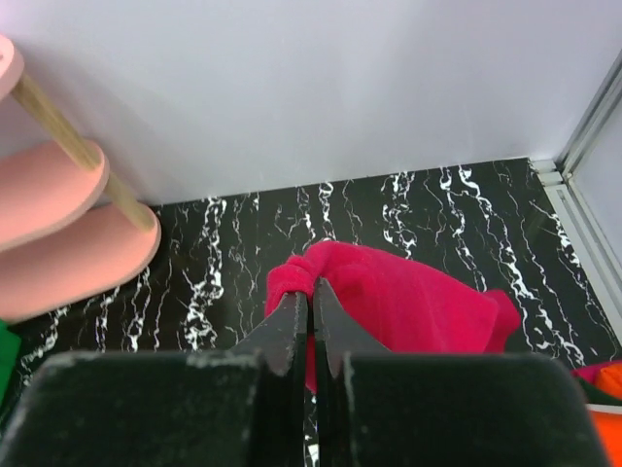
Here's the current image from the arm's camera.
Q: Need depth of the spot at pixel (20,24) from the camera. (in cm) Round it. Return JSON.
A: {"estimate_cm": 45}
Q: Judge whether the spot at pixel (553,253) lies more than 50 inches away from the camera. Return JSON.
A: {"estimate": false}
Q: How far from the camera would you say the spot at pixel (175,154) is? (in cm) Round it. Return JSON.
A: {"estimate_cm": 64}
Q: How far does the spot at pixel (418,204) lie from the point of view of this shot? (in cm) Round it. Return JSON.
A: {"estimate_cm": 67}
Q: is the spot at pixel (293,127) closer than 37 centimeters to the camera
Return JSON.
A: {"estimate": false}
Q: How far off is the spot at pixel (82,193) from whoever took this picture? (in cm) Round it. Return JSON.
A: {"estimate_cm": 52}
